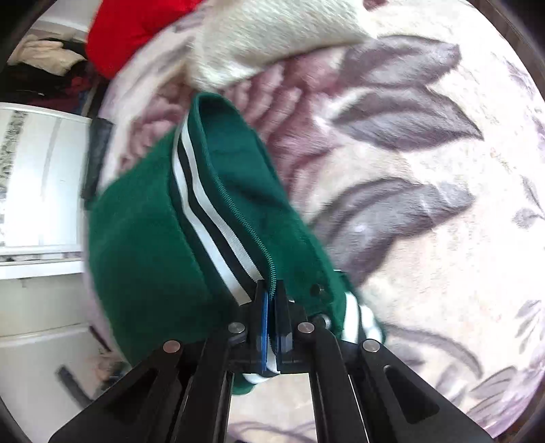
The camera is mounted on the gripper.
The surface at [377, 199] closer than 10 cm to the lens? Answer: no
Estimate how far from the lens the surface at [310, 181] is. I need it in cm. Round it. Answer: 24 cm
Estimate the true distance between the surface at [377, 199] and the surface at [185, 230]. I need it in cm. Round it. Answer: 20 cm
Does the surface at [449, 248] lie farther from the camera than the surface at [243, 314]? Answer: yes
